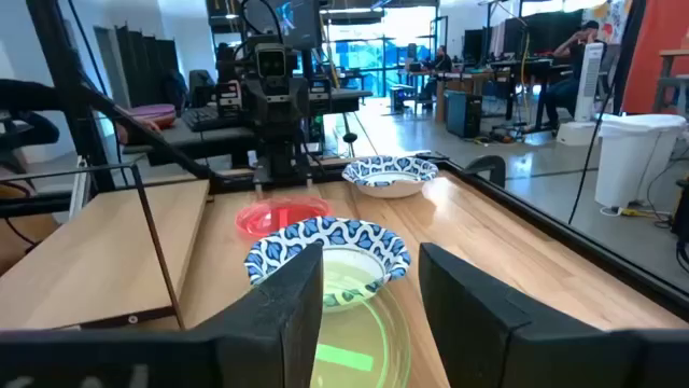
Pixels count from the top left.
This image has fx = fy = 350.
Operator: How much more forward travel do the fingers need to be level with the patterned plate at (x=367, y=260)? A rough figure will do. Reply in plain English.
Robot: In the gripper's forward direction, the gap from the tips to the patterned plate at (x=367, y=260) measures 28 cm.
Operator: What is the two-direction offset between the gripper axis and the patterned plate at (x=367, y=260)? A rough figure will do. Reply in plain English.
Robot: To line the gripper up with the patterned plate at (x=367, y=260) in its own frame, it should move 2 cm right and 17 cm down.
